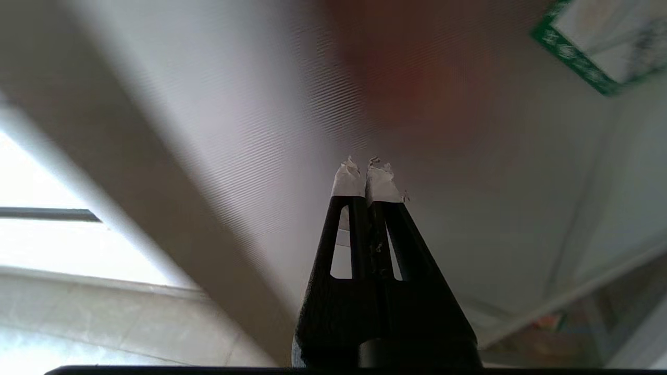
1. Distance from camera: which is greater, the spot at <100, 282> or the spot at <177, 339>?
The spot at <100, 282>.
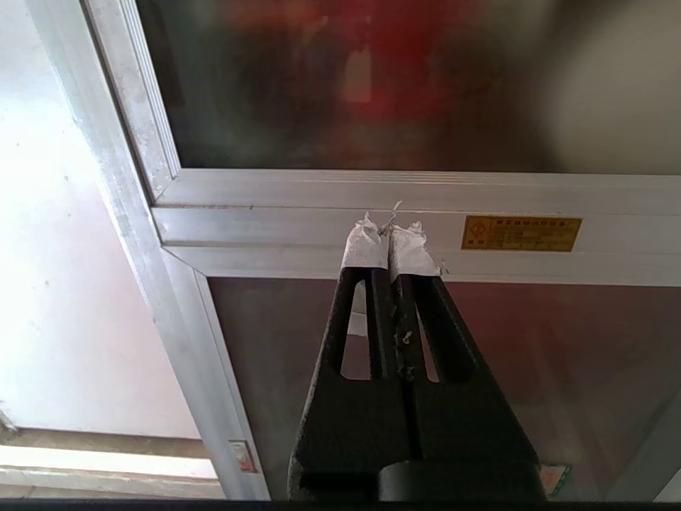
2. Distance from camera: which is greater, the spot at <664, 91> or the spot at <172, 445>?
The spot at <172, 445>.
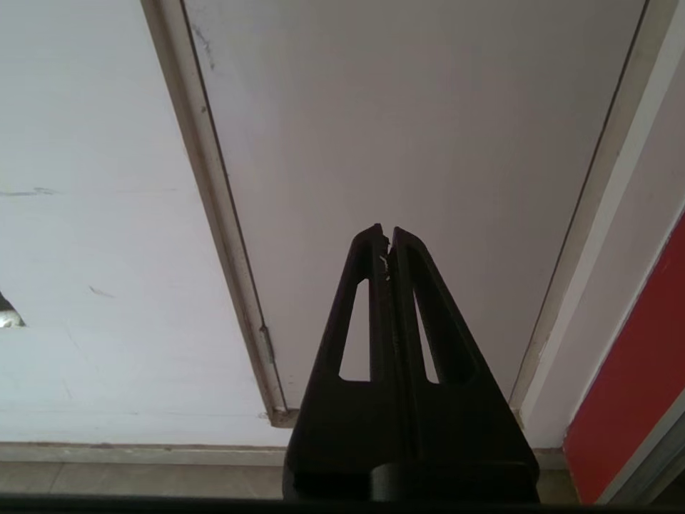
3. Distance from camera: which is greater, the spot at <162, 465> or the spot at <130, 73>?
The spot at <162, 465>.
